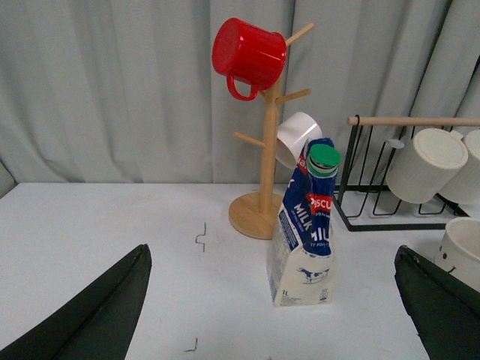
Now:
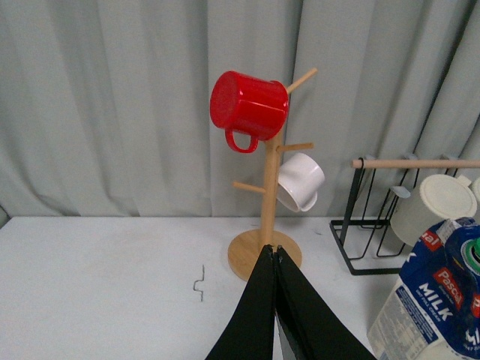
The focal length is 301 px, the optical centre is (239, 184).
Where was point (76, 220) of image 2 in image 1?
[81, 186]
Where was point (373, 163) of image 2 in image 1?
[368, 119]
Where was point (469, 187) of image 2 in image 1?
[461, 140]
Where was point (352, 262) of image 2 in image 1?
[349, 219]
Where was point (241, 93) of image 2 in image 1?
[241, 38]
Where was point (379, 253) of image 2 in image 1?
[375, 212]
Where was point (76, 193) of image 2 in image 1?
[82, 156]
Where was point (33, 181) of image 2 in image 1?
[40, 145]
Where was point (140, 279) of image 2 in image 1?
[144, 234]
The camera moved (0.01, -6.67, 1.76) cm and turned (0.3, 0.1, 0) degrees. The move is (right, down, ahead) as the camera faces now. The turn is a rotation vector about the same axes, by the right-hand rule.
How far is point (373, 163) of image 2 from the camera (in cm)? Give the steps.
In image 1: (368, 119)
Lens distortion: small
With the camera's turn undone = (368, 119) rotated by (-0.3, -0.1, 0) degrees = (367, 121)
Parallax in y = 121 − 163 = -42 px
Pixels from centre = 121 − 184 = -63 px
Depth = (focal length × move down − pixels from centre × move ahead) ÷ parallax = (301 × (-6.67) − (-63) × 1.76) ÷ (-42) = (-2007.67 − (-110.88)) ÷ (-42) = -1896.79 ÷ (-42) = 45.2 cm
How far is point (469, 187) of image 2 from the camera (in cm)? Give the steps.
In image 1: (461, 140)
Lens distortion: small
With the camera's turn undone = (461, 140) rotated by (-0.3, -0.1, 0) degrees = (460, 142)
Parallax in y = 142 − 187 = -45 px
Pixels from centre = 142 − 184 = -42 px
Depth = (focal length × move down − pixels from centre × move ahead) ÷ parallax = (301 × (-6.67) − (-42) × 1.76) ÷ (-45) = (-2007.67 − (-73.92)) ÷ (-45) = -1933.75 ÷ (-45) = 43.0 cm
